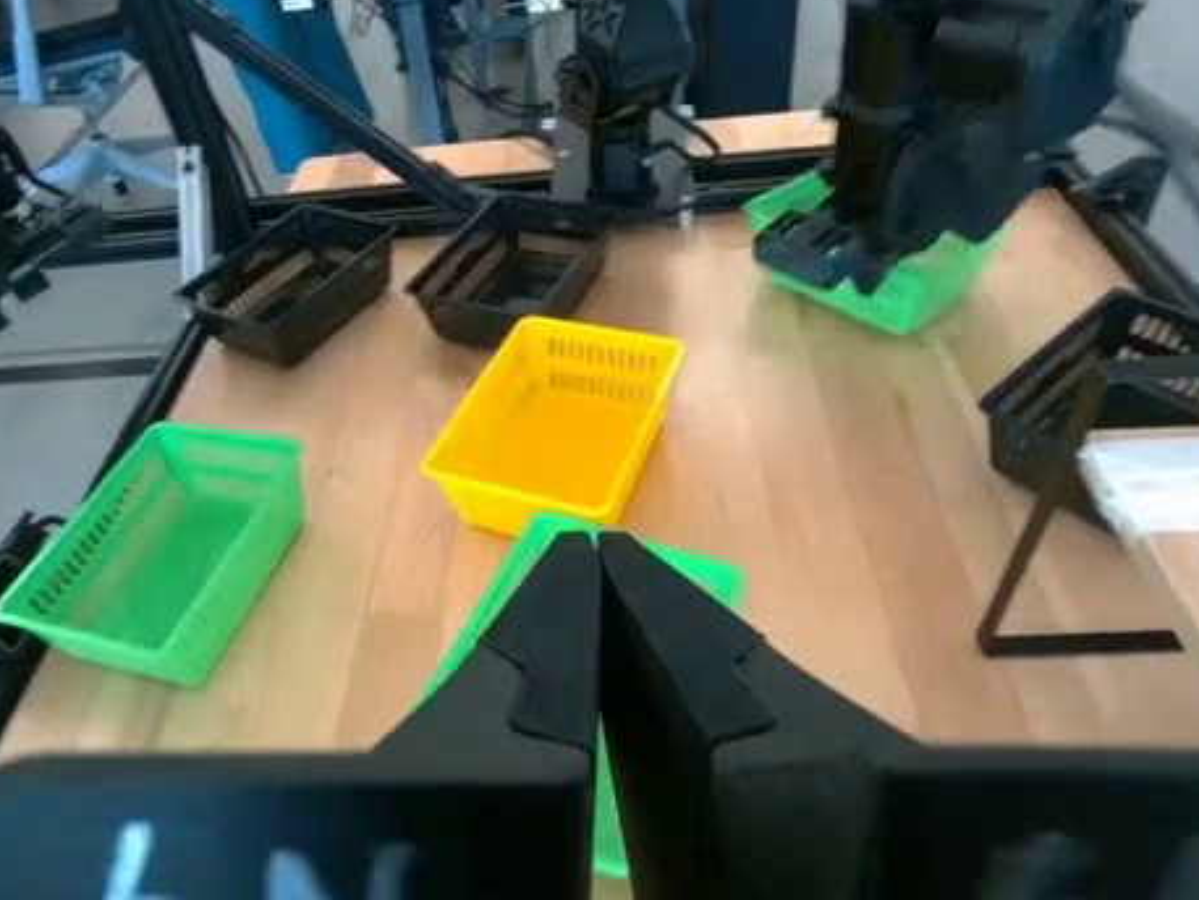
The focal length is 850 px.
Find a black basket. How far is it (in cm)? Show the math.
Location: (307, 302)
Edges: (222, 339), (368, 219)
Size in the image = √((368 - 222)² + (339 - 219)²) = 189 px
True size ≈ 15.9 cm
Depth = focal length × true size / size in the image = 850 × 15.9 / 189 = 71.5 cm
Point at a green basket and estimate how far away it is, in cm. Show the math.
Location: (134, 595)
Edges: (89, 661), (228, 433)
Size in the image = √((228 - 89)² + (661 - 433)²) = 267 px
True size ≈ 15.4 cm
Depth = focal length × true size / size in the image = 850 × 15.4 / 267 = 49.0 cm
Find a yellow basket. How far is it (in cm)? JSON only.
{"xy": [548, 438], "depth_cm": 57.1}
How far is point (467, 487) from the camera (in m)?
0.480
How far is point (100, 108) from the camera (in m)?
2.477
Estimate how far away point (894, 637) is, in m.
0.430
